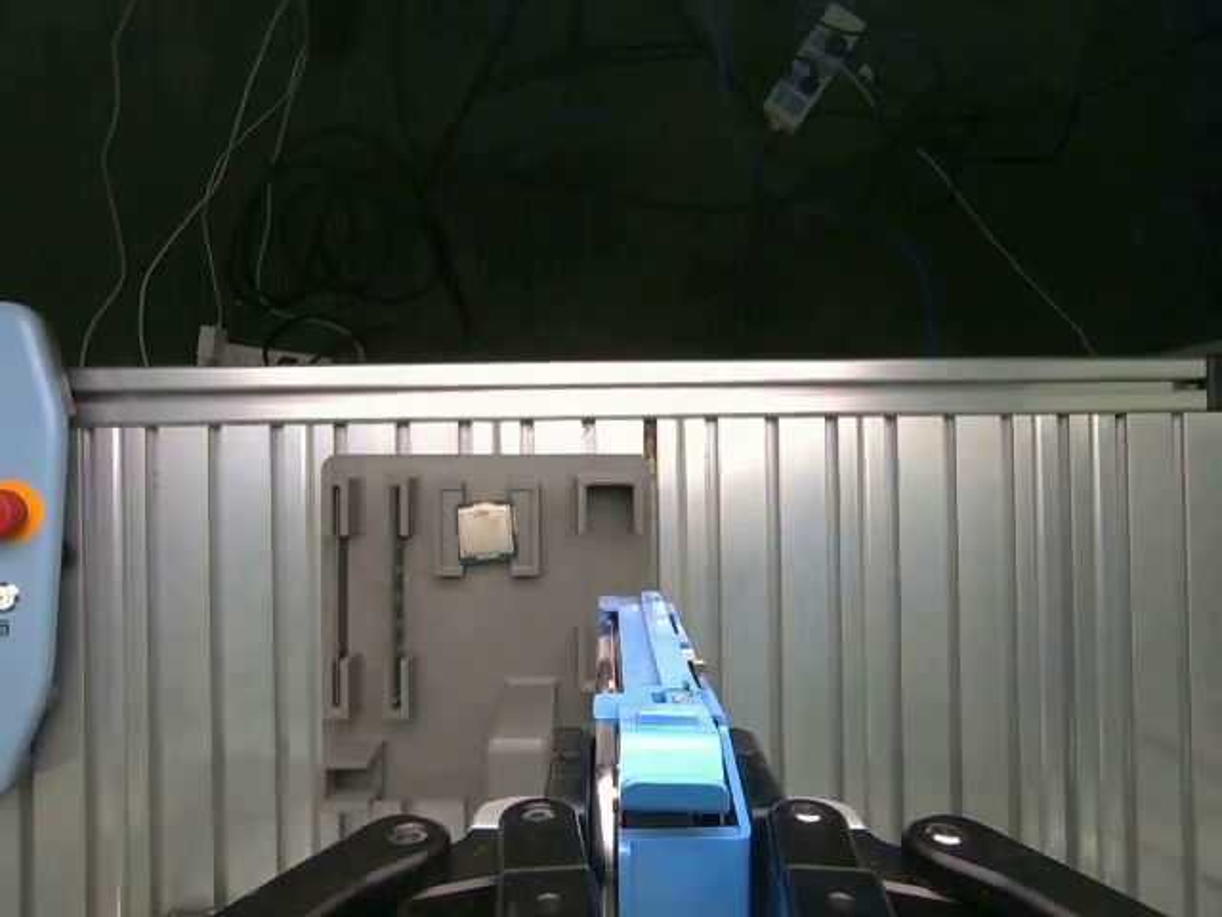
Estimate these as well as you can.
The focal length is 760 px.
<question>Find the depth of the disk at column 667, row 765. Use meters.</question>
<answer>0.121</answer>
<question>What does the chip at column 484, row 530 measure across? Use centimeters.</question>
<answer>3.5</answer>
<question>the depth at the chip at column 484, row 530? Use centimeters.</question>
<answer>46.7</answer>
